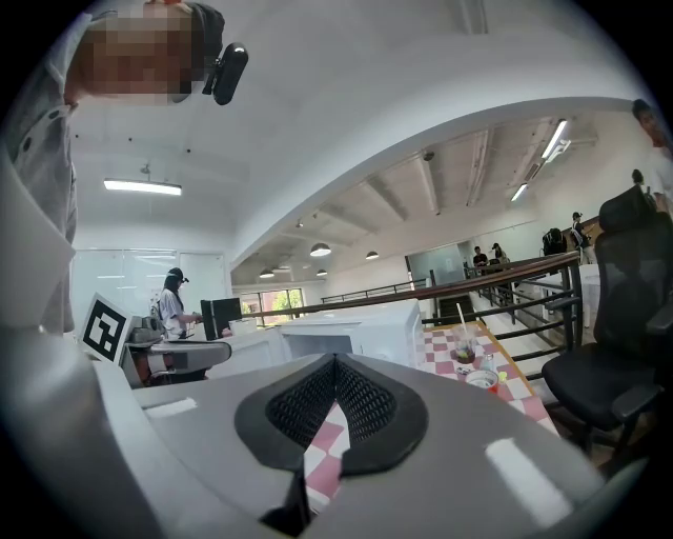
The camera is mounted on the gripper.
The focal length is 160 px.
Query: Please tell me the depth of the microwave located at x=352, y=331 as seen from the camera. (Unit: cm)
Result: about 37.6 cm
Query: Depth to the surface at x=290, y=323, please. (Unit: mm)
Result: about 519 mm
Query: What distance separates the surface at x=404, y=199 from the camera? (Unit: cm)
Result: about 476.1 cm
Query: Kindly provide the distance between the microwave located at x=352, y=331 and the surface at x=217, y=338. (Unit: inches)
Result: about 76.4 in
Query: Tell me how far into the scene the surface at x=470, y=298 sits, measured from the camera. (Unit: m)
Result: about 4.437 m
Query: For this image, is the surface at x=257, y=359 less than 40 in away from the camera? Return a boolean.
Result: true
